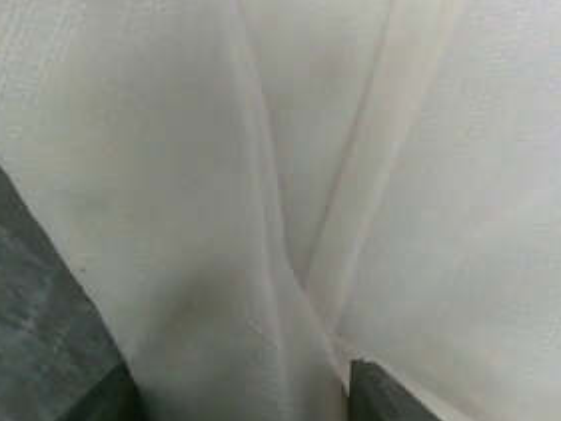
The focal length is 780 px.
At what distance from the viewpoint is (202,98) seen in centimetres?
13.1

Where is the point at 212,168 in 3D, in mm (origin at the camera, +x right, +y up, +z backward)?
(-12, 7, -133)

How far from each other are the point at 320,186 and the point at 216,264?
0.100ft

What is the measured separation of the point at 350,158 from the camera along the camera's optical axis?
155mm

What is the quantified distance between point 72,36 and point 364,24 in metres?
0.057

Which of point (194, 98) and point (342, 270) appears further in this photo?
point (342, 270)

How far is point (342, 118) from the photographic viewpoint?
153mm

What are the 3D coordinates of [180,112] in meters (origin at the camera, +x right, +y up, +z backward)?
(-0.016, 0.016, -0.129)

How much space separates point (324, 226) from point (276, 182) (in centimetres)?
1.4

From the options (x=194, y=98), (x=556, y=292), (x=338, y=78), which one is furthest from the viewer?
(x=556, y=292)

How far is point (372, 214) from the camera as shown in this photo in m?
0.159

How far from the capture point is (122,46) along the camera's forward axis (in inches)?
4.81

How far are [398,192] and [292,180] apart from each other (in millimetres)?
23

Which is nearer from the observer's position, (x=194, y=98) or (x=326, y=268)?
(x=194, y=98)

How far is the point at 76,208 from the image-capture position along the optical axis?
129mm

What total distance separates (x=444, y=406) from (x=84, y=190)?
95 millimetres

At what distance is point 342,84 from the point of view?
0.497ft

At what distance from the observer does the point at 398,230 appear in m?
0.161

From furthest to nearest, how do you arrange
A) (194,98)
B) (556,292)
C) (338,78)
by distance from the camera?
(556,292)
(338,78)
(194,98)

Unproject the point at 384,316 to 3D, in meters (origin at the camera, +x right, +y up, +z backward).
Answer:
(0.022, -0.022, -0.164)

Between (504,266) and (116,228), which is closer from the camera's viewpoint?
(116,228)

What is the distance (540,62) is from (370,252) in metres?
0.052

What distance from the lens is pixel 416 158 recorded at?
0.522 ft
